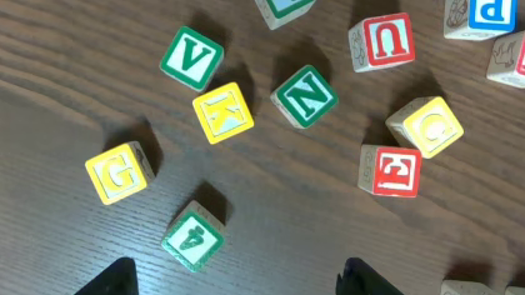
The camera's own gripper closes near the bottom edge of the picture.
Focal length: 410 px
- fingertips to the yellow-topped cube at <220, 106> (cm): 16.3
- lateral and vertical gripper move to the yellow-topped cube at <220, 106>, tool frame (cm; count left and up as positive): [0.9, -2.0]
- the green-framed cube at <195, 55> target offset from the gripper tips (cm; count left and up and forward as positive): [2.4, 0.8, 17.4]
